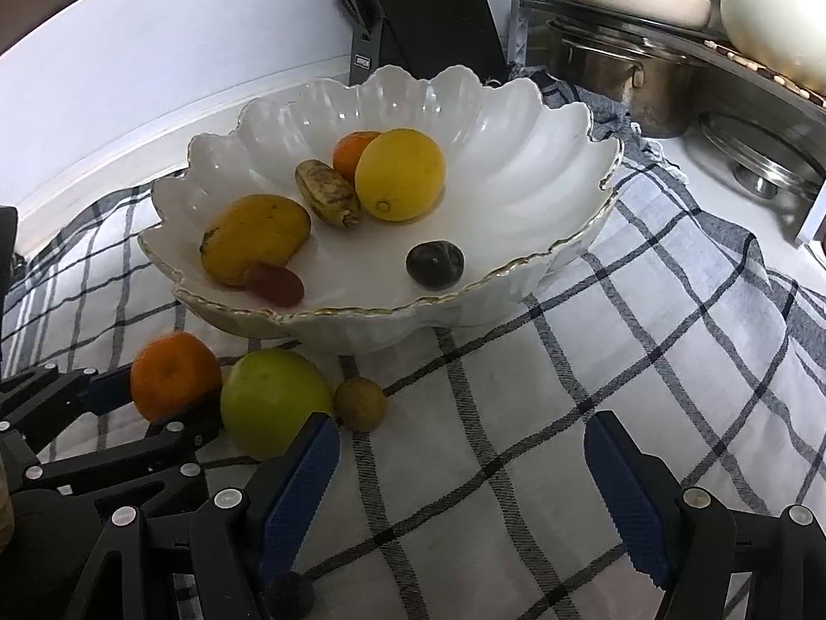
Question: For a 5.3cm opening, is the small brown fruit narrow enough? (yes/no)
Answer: Yes.

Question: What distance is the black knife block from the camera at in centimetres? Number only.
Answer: 28.3

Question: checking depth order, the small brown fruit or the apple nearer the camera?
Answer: apple

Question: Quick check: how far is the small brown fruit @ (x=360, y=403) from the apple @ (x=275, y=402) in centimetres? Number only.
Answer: 3.7

